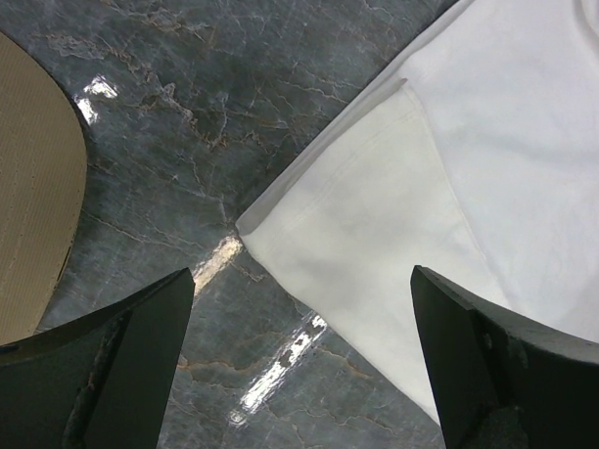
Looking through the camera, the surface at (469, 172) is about 26.2 cm away.
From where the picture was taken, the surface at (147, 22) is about 17.1 cm away.
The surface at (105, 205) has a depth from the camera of 18.3 cm.
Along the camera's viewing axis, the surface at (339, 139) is 21.8 cm out.
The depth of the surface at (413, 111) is 22.1 cm.
